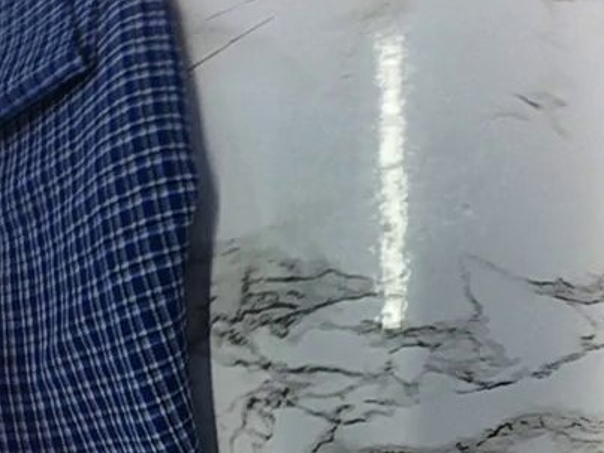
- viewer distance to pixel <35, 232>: 159 mm
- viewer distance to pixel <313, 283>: 139 mm
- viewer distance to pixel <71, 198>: 152 mm
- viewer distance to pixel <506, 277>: 126 mm
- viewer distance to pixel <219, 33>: 152 mm
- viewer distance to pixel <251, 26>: 149 mm
